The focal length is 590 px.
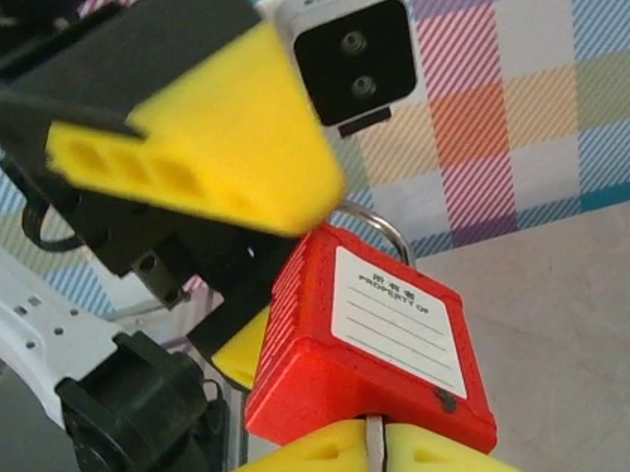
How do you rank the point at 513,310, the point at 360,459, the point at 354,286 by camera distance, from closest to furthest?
the point at 360,459 < the point at 354,286 < the point at 513,310

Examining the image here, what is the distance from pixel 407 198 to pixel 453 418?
634 millimetres

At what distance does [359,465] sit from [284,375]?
0.020 meters

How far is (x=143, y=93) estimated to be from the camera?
0.370 feet

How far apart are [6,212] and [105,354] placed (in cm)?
35.6

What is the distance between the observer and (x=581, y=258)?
0.601m

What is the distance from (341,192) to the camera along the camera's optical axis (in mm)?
117

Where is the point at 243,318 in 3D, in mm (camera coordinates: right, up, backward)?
(-25, -29, -212)

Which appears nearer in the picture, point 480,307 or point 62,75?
point 62,75

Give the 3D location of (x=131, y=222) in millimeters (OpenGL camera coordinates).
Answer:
(-55, 4, -182)

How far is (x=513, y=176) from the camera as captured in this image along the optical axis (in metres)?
0.712

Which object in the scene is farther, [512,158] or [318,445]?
[512,158]

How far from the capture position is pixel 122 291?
2.439 ft

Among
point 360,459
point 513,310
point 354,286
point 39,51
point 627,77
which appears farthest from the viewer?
point 627,77

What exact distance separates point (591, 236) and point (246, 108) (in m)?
0.606

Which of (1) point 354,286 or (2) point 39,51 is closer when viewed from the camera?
(1) point 354,286

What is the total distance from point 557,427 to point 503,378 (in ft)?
0.218

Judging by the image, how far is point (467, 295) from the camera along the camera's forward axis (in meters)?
0.599

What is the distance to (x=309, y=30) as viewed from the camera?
0.628 ft

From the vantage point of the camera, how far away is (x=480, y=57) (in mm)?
639

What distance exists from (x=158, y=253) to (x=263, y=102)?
106mm

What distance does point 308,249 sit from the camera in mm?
116

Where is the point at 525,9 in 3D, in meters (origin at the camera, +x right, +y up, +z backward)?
(0.228, 0.245, -0.618)
